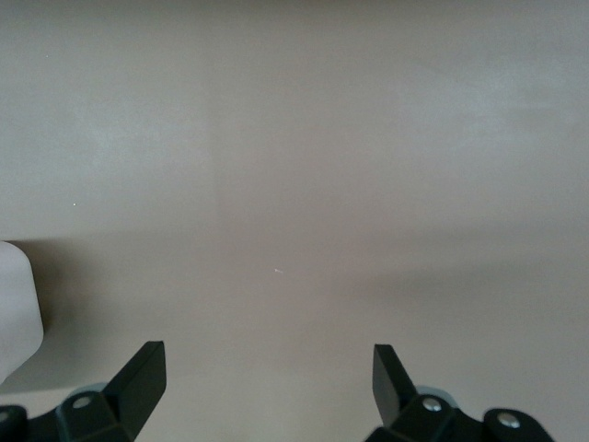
Input: Estimate depth: the spot at <360, 203>. Tell me briefly.
Output: 56.4 cm, roughly.
Input: how far away is the spot at <190, 411> from the camera in this shot
Tell me briefly.
Output: 61.4 cm from the camera.
Input: What's the z-distance of the spot at <242, 239> from the camera? Answer in a sentence.
Output: I'd estimate 56.9 cm.
Input: Give me the range from the camera to the spot at <444, 189>. Tell me briefly.
Output: 56.3 cm, roughly.
Input: If I'm looking through this camera, how far away is the spot at <278, 393>? Tell me briefly.
Output: Estimated at 61.2 cm.
Input: Can you tell how far the spot at <265, 135> is from the camera? Tell me briefly.
Output: Maybe 54.5 cm.
